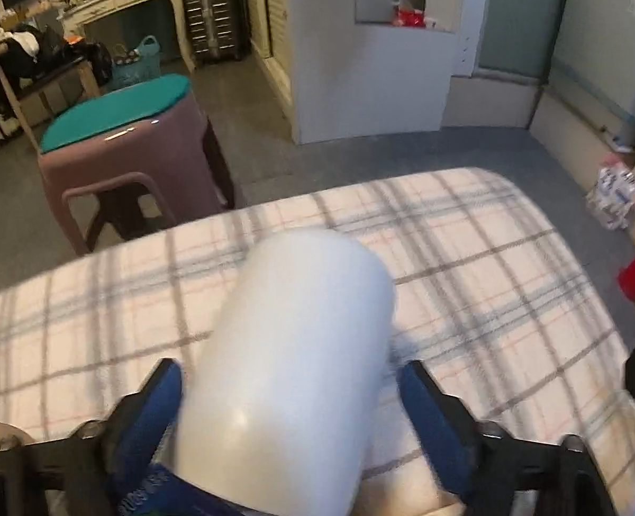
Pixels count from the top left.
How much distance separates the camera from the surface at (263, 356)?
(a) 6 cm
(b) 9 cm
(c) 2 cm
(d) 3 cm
b
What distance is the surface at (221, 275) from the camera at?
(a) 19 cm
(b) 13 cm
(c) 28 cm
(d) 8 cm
a
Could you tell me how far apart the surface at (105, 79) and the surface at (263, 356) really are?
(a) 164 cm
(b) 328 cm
a
